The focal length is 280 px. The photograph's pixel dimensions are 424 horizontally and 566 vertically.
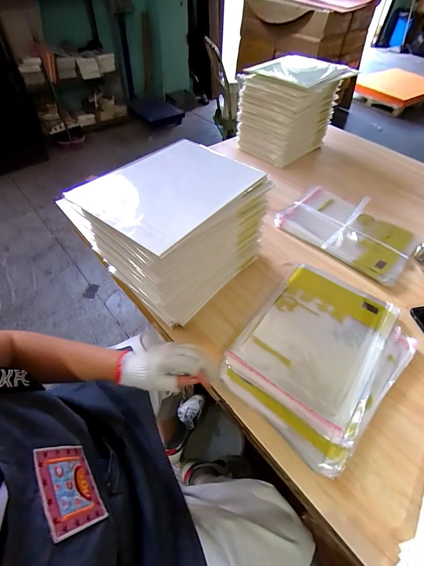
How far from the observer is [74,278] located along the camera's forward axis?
1600 millimetres

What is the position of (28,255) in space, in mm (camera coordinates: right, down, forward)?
(-1068, -160, 1619)

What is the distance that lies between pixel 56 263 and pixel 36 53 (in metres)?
1.47

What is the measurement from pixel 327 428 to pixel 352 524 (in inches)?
4.88

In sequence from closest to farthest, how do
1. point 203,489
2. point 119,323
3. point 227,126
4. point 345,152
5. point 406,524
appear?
point 406,524, point 203,489, point 345,152, point 119,323, point 227,126

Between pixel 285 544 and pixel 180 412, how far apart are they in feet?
1.72

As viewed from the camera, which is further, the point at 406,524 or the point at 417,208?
the point at 417,208

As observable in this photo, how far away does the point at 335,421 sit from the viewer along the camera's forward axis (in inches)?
18.47

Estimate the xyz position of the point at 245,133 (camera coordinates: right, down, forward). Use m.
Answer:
(0.119, -0.536, 1.000)

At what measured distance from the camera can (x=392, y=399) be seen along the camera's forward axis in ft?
1.67

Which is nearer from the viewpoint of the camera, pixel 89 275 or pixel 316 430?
pixel 316 430

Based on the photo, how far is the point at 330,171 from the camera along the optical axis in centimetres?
96.7

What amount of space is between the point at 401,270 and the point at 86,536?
798 mm

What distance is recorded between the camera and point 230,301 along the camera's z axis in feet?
2.08

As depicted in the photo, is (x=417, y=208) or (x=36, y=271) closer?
(x=417, y=208)

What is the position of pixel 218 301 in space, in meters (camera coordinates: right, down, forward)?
(0.014, 0.041, 0.632)

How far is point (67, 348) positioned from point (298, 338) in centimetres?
42.4

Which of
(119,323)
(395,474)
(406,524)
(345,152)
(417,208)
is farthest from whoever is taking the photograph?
(119,323)

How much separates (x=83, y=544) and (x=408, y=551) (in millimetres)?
426

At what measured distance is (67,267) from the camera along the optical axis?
162.5cm

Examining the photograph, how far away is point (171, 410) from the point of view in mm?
809

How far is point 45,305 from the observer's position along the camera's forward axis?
60.17 inches

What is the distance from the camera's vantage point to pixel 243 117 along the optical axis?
954 mm
